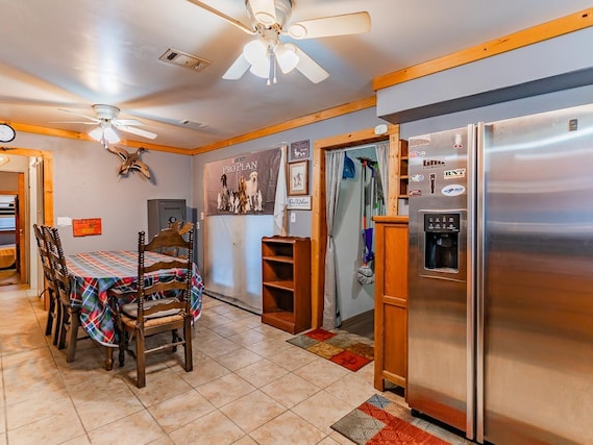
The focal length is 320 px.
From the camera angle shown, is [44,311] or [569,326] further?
[44,311]

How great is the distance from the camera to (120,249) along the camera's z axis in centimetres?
507

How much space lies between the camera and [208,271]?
539cm

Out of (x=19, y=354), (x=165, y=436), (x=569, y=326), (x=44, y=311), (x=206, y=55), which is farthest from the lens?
(x=44, y=311)

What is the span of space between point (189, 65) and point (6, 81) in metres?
1.69

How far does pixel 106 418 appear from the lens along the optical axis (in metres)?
2.07

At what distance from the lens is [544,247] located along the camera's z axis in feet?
5.19

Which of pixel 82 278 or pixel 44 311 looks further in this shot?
pixel 44 311

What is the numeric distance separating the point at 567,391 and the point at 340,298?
8.02 ft

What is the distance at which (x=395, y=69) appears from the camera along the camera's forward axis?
98.3 inches

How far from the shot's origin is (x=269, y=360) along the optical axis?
2910mm

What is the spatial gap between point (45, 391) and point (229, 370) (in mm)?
1324

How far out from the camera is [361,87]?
9.41 feet

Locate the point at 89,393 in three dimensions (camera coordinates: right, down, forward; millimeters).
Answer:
(-1507, 1243, 2357)

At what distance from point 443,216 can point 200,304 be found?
229 centimetres

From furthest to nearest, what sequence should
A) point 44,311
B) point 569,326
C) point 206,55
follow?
point 44,311 > point 206,55 > point 569,326

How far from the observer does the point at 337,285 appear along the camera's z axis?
3773mm

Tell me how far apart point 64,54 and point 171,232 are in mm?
1466

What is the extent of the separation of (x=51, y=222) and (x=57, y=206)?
23cm

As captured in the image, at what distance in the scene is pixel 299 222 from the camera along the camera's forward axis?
390 cm

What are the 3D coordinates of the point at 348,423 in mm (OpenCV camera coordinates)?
(330, 1271, 2034)

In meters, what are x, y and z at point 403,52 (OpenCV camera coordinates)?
(0.75, -1.19, 2.25)
